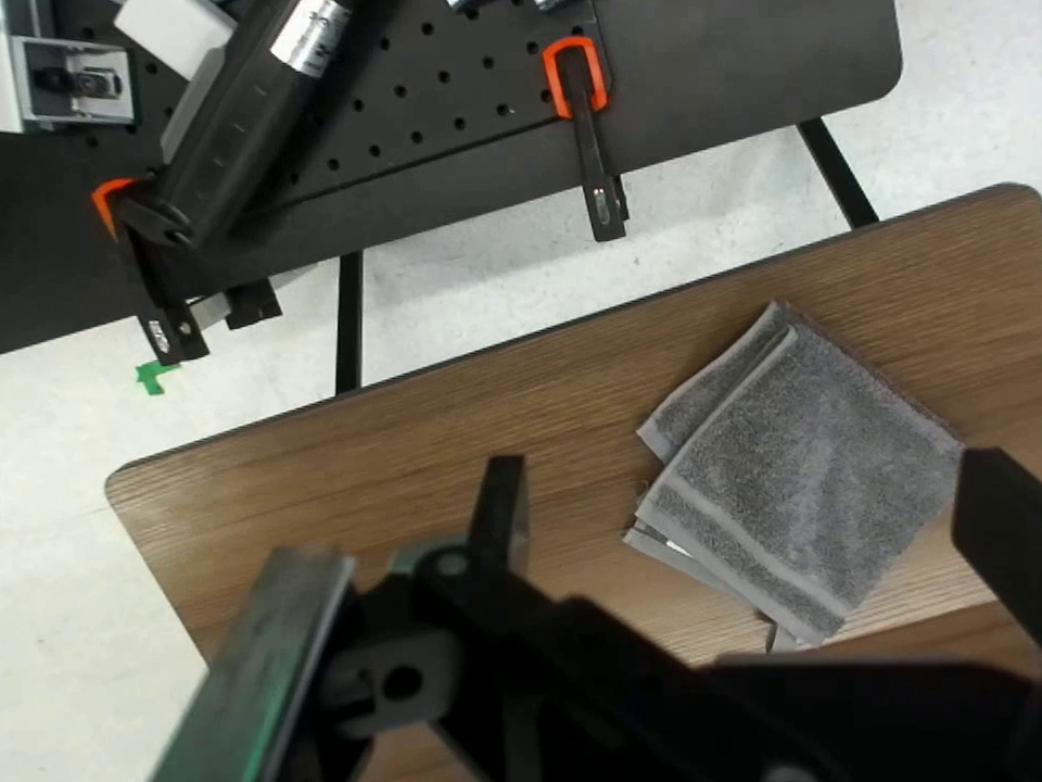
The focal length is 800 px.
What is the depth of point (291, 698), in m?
0.09
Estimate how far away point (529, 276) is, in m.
1.28
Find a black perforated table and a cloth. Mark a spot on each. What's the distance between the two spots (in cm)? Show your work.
Black perforated table: pixel (426, 110), depth ≈ 45.9 cm
Cloth: pixel (813, 471), depth ≈ 52.5 cm
Offset across the image ≈ 32.2 cm
Depth offset = 52.5 − 45.9 = 6.6 cm
Total distance = √(offset across the image² + depth offset²) = √(32.2² + 6.6²) = 32.9 cm
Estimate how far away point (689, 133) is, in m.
0.47
